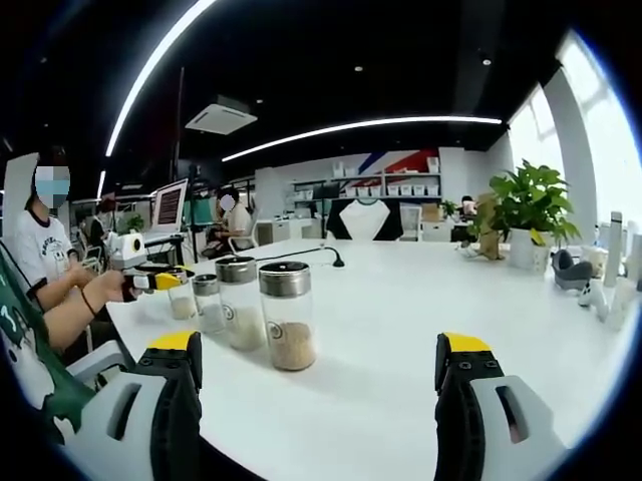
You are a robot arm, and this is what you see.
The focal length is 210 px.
**Can you tell me whether the spot at <306, 181> or the spot at <451, 230> is closer to the camera?**
The spot at <451, 230>

**How far away from the viewer does the spot at <423, 114> sit? I need it in cm. Say it as you would aloud.**
Three hundred eleven centimetres

**Report the depth value at the spot at <377, 238>. I need it in cm. Say it as you would aloud.**
One hundred twenty-two centimetres

**How far is the spot at <209, 113> from me, looking through this camera? I need it in cm. Say it as you would aloud.**
Two hundred thirty-nine centimetres

**how far is it the spot at <209, 113> to the spot at <377, 238>
I need it in cm. Say it as you would aloud.**
Two hundred ninety-four centimetres

**Given the spot at <472, 248> and the spot at <321, 397>, return the one farther from the camera.**
The spot at <472, 248>

